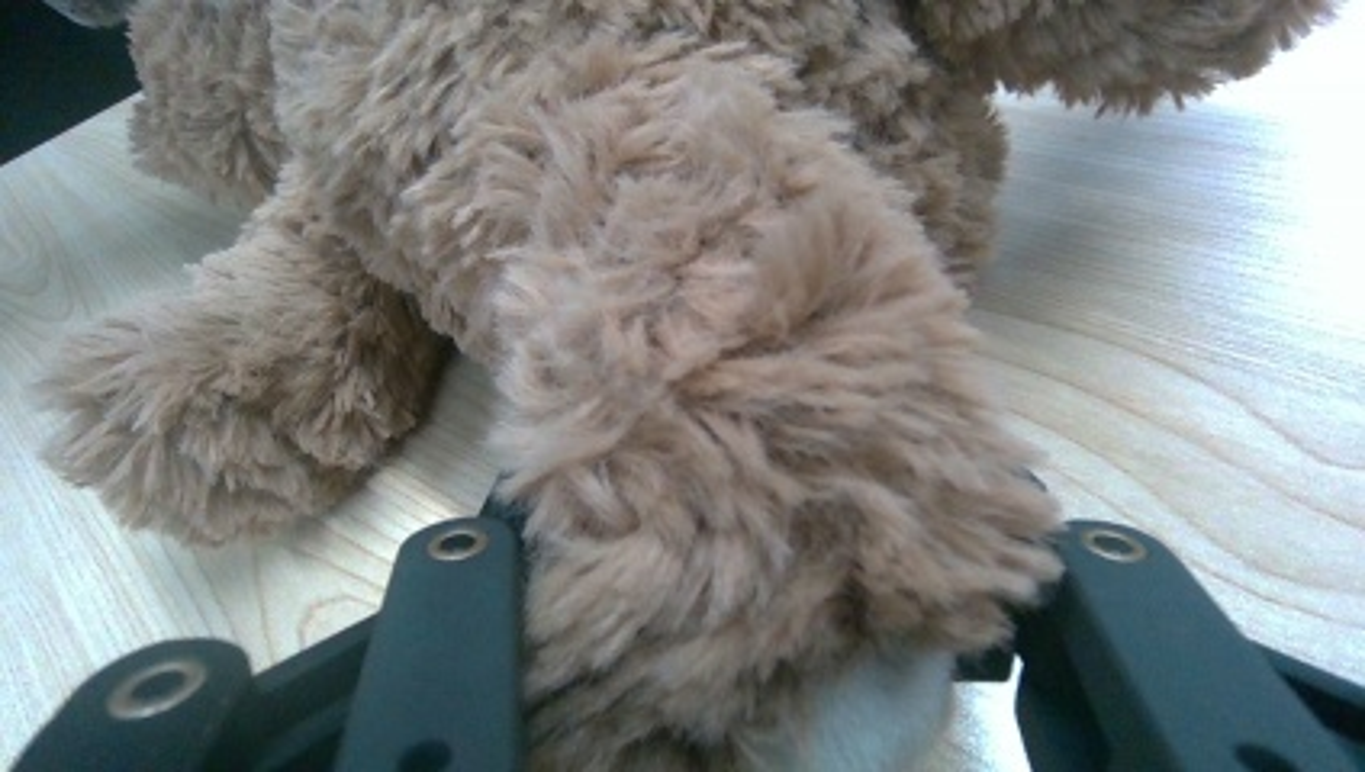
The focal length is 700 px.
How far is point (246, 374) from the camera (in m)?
0.136
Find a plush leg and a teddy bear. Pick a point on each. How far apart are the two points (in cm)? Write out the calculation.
Plush leg: at (239, 394), depth ≈ 13.4 cm
Teddy bear: at (639, 201), depth ≈ 7.9 cm
Gap across the image ≈ 8.3 cm
Depth gap = 13.4 - 7.9 = 5.5 cm
Total distance = √(gap across the image² + depth gap²) = √(8.3² + 5.5²) = 10.0 cm
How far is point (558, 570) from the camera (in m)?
0.068
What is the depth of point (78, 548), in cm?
17.6
